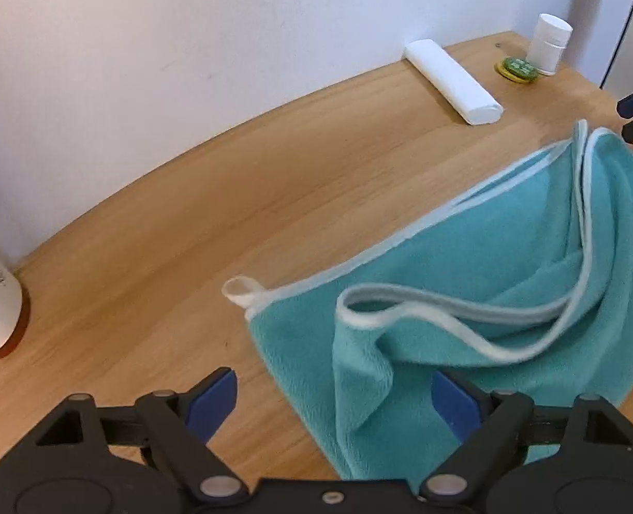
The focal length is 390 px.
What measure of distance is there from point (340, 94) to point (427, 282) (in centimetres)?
19.6

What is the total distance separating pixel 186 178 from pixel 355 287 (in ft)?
0.518

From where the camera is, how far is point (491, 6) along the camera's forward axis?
0.365 metres

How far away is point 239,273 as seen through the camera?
24.0 centimetres

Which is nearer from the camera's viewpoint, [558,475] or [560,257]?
[558,475]

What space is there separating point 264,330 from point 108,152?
0.583 feet

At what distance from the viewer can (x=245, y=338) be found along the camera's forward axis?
218mm

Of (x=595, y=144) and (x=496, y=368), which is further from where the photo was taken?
(x=595, y=144)

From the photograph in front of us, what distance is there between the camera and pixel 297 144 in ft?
0.969

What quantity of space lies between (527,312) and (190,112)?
0.275 metres

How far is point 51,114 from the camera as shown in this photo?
20.0cm

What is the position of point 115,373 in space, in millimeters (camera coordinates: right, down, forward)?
(-125, 70, 208)

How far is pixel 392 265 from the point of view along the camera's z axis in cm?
23.6

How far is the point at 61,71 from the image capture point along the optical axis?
0.185 m

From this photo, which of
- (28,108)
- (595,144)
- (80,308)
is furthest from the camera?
(595,144)

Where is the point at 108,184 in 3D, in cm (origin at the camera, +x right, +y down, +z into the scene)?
(-16.4, -5.9, 27.0)

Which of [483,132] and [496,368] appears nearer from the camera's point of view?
[496,368]

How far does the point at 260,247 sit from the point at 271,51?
16.0cm

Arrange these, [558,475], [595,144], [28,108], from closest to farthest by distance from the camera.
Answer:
1. [558,475]
2. [28,108]
3. [595,144]

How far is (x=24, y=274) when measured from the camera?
0.804 ft

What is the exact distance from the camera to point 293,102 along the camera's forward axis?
32.3 cm

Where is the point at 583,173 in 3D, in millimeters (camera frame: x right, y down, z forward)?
(220, -73, 260)

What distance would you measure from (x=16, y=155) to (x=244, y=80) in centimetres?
18.3
